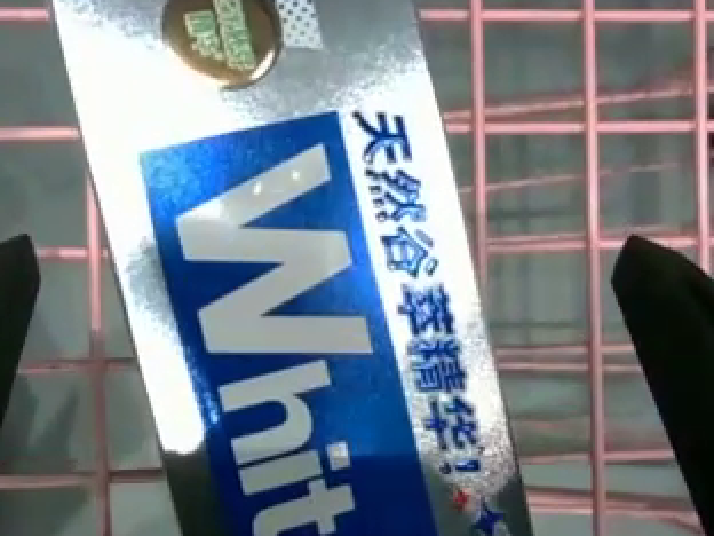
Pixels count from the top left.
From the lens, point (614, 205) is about 816 millimeters away.
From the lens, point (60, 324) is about 758 millimeters away.
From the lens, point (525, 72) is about 790 millimeters away.
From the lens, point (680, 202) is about 836 millimeters away.
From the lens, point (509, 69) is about 789 millimeters away.
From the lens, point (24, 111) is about 740 millimeters away.
